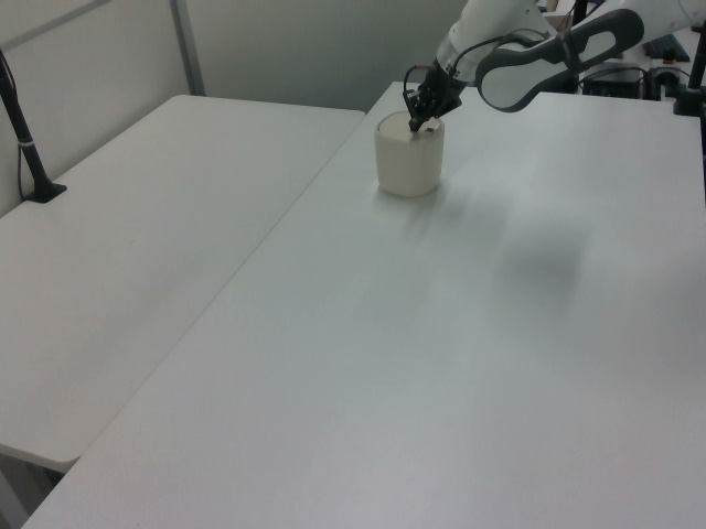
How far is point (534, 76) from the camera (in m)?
1.009
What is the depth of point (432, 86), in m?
1.216
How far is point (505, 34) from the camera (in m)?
1.091
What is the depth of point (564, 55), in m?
0.973
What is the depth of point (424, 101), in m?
1.260
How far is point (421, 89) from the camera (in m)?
1.242
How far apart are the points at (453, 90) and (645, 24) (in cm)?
36.2
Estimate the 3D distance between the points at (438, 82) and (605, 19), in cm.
33.7
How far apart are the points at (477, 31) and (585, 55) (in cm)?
19.9
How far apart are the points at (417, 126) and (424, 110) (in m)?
0.055
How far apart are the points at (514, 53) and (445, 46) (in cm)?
16.8
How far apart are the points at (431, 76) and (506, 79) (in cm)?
21.5
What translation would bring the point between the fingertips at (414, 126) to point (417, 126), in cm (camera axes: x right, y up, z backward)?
0.5, -0.3, 1.7
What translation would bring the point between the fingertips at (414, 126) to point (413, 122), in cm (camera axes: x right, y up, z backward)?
-0.4, 0.2, 2.4
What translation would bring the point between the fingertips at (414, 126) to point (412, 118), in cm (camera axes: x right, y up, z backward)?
-0.6, 1.0, 2.3
